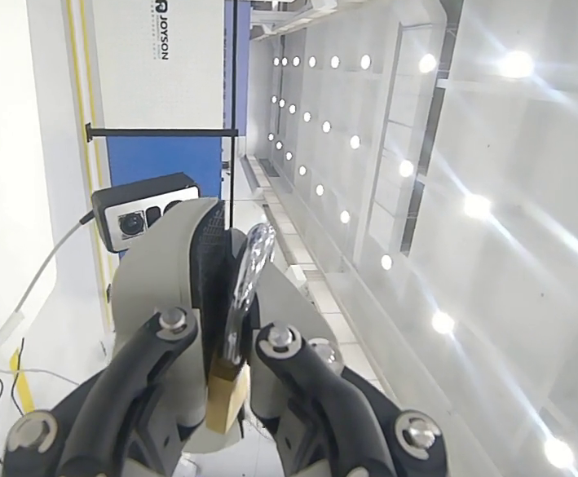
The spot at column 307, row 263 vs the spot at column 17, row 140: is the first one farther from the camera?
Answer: Yes.
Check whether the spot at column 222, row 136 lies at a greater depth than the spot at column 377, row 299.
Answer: No.
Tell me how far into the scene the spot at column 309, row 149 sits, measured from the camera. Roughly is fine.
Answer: 9.7 m.
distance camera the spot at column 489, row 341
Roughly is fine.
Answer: 6.5 m.
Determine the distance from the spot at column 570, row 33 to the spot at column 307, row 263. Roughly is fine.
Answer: 6.5 m.
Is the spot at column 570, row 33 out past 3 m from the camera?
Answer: Yes.
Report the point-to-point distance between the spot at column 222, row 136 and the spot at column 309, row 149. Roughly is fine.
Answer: 6.9 m.
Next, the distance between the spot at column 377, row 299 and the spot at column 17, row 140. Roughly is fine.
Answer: 8.6 m.
